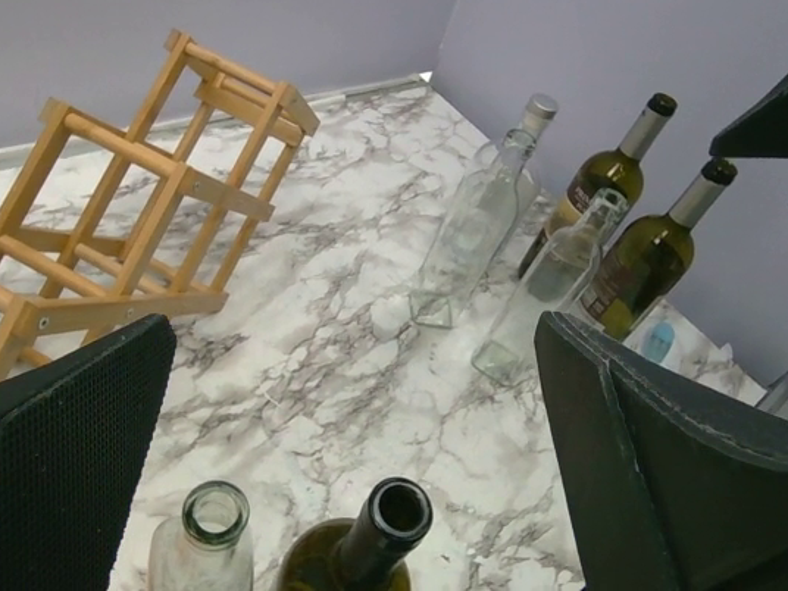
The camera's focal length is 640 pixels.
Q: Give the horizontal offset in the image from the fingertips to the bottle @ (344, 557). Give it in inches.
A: Approximately 0.4 in to the left.
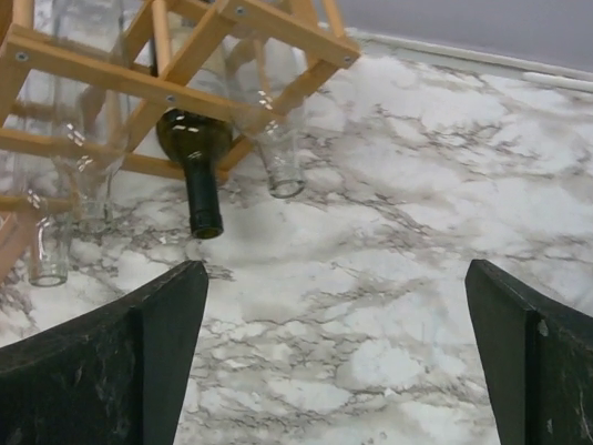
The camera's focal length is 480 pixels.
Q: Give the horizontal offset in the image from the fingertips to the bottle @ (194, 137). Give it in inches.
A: Approximately 5.7 in to the left.
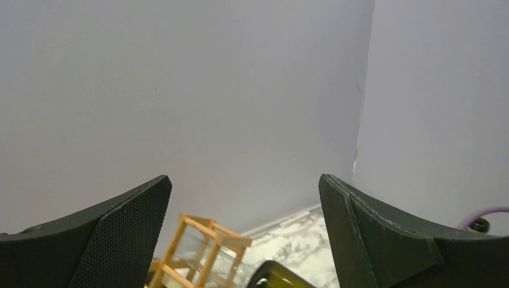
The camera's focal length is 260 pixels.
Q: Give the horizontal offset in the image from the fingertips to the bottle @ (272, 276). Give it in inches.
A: Approximately 1.1 in to the right.
